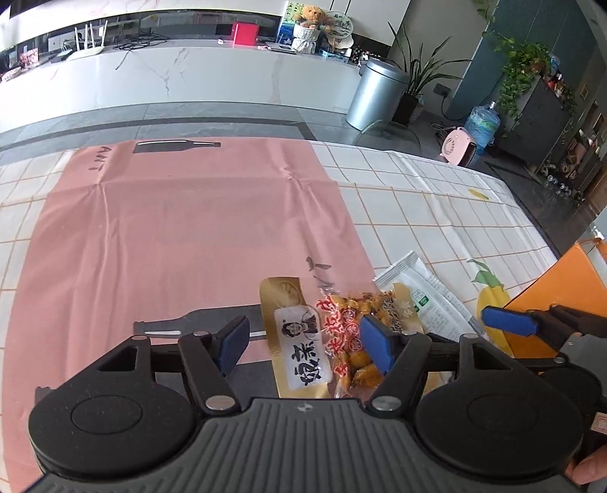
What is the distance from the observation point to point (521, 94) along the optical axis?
1.604m

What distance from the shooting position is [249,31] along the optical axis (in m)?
1.124

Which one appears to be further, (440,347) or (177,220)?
(177,220)

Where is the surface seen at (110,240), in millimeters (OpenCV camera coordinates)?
(-150, -10, 182)

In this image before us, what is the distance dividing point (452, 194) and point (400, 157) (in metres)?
0.098

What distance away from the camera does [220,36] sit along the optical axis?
1.195m

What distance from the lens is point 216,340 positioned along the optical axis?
3.87 inches

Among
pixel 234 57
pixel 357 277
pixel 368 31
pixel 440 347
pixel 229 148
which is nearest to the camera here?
pixel 440 347

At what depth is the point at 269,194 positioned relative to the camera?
0.845ft

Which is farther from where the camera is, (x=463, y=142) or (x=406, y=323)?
(x=463, y=142)

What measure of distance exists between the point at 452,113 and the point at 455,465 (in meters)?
2.618

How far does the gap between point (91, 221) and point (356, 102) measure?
1516mm

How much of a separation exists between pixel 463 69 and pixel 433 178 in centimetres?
214.4

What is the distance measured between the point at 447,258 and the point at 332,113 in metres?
1.479

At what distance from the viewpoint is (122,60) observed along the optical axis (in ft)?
2.917

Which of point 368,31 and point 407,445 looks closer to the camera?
point 407,445

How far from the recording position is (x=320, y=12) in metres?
1.128

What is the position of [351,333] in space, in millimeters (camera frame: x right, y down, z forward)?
(28, 48, 165)

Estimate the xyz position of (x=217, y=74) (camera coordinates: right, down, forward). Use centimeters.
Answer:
(-43.4, -89.3, 115.4)

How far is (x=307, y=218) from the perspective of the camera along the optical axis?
0.825ft

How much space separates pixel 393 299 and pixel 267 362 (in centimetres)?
10.6

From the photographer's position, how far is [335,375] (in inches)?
6.16

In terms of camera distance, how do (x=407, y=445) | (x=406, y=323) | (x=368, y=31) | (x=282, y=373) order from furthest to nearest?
(x=368, y=31) > (x=406, y=323) > (x=282, y=373) > (x=407, y=445)
